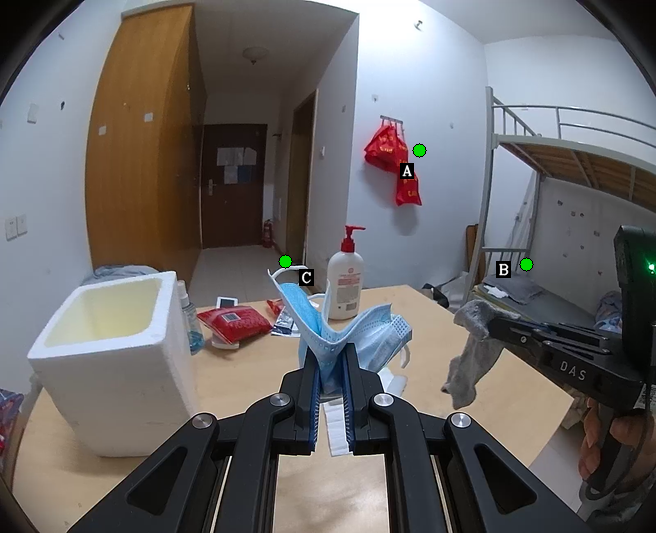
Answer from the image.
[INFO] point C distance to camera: 11.0 feet
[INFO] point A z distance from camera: 5.6 feet
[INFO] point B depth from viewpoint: 6.0 feet
